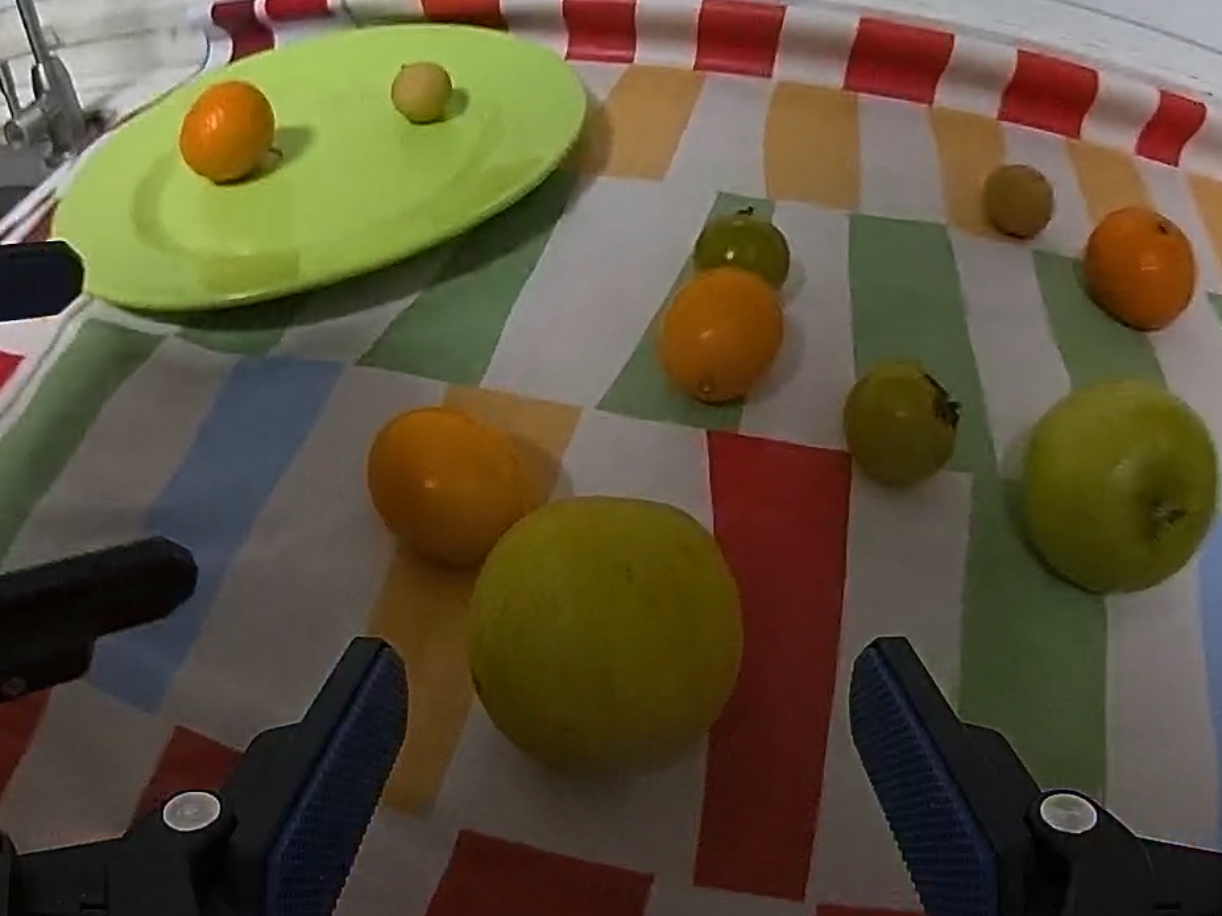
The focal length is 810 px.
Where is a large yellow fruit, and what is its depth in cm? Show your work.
Position in the image: (605, 608)
Edge pixels: (605, 497), (605, 770)
Size in pixels = 770 - 497 = 273 px
True size ≈ 4.6 cm
Distance from the camera = focal length × true size / size in pixels = 810 × 4.6 / 273 = 13.6 cm
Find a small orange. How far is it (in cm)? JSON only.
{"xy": [1140, 262], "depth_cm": 22.4}
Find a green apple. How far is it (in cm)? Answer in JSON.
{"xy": [1118, 483], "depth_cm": 14.8}
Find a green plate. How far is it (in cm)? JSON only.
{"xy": [364, 186], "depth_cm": 28.2}
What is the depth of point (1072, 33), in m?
0.313
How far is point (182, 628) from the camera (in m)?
0.164
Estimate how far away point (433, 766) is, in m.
0.147
